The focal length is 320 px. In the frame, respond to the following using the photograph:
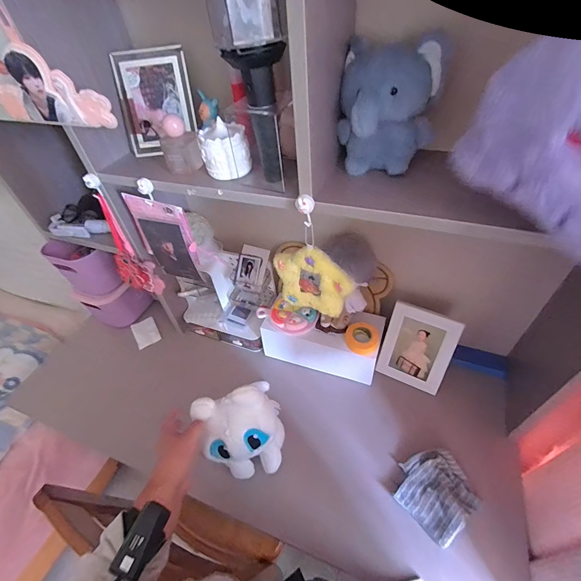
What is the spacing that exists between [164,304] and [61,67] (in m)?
0.506

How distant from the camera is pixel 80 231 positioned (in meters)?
0.755

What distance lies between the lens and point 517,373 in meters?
0.735

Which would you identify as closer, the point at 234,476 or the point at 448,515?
the point at 448,515

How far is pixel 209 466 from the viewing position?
650 mm

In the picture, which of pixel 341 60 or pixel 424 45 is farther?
pixel 341 60

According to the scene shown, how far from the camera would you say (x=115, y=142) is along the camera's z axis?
1.966ft

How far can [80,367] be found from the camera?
1.075 m

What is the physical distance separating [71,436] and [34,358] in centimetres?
30.6

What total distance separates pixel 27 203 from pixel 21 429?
2.251 feet

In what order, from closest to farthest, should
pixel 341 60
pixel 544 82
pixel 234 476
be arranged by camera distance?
pixel 544 82 → pixel 341 60 → pixel 234 476

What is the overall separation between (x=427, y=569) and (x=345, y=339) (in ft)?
1.362

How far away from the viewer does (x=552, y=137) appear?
0.246 meters

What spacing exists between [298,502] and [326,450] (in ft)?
0.355

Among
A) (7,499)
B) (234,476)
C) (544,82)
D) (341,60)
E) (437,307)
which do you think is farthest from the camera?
(7,499)

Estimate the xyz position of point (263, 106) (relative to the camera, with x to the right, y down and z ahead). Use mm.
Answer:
(-35, -241, 419)

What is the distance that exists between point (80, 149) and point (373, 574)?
2.910ft

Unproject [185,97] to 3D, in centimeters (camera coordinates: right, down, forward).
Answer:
(-18.9, -34.8, 57.8)

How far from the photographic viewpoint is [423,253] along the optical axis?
2.539ft

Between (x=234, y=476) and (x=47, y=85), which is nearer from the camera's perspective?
(x=47, y=85)

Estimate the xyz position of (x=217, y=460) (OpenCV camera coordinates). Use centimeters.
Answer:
(-12.8, 30.0, 56.6)

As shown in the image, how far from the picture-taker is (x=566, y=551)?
1.611 ft

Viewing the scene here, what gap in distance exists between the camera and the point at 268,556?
830mm
